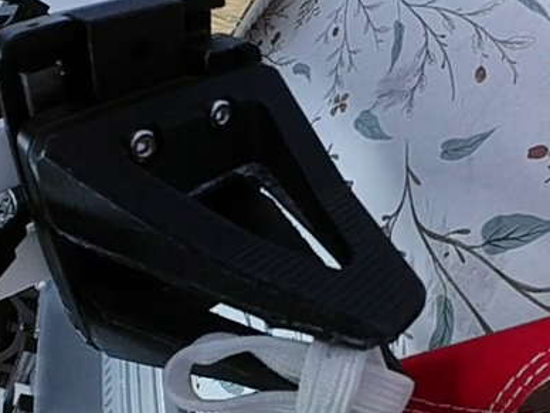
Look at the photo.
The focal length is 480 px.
Camera-wise, the surface at [442, 43] or the surface at [70, 361], which is closer?
Answer: The surface at [442, 43]
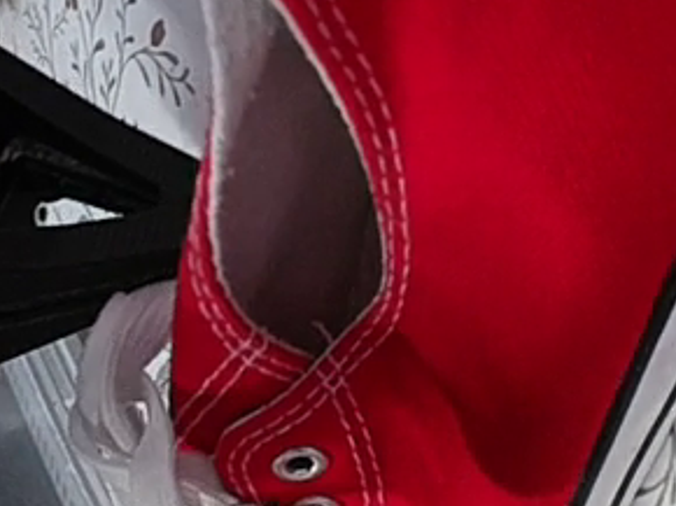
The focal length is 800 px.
Camera-wise, the surface at [390, 437] or the surface at [248, 45], which is closer?
Answer: The surface at [248, 45]
